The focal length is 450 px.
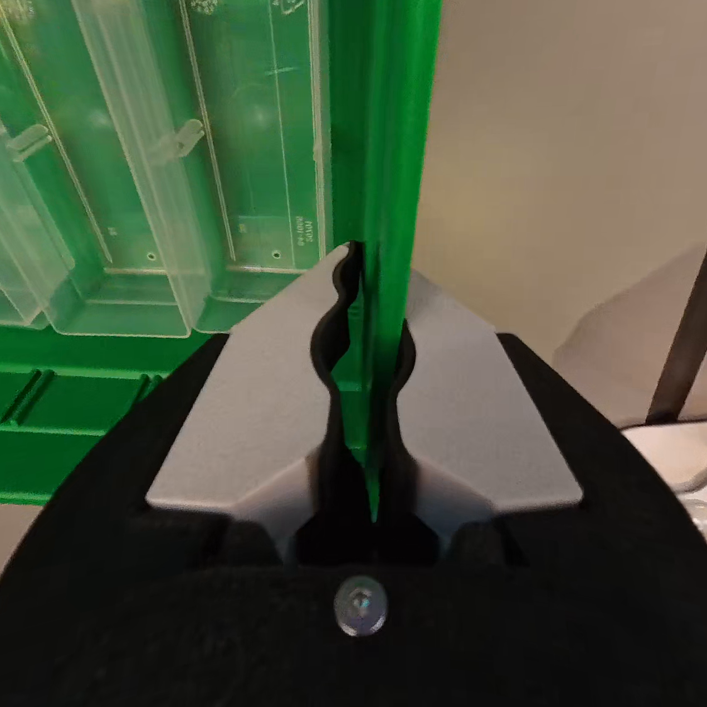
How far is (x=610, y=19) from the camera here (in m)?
0.165

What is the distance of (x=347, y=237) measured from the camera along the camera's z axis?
0.177 m

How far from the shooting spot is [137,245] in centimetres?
19.1

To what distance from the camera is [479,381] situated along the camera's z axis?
8.4 cm

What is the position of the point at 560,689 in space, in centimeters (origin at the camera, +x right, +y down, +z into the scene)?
(2.0, 3.2, 4.8)

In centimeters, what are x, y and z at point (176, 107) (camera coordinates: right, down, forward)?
(-6.1, -8.6, 14.7)

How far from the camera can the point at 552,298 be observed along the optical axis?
24.9 cm

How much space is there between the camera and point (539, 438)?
7.5cm

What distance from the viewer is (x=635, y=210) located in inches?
8.55

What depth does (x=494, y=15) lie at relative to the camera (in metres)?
0.164

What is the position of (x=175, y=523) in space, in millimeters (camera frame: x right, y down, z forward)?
(-24, 22, 66)

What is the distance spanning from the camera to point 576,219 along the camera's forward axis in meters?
0.220

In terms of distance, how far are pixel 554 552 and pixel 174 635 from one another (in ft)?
0.150
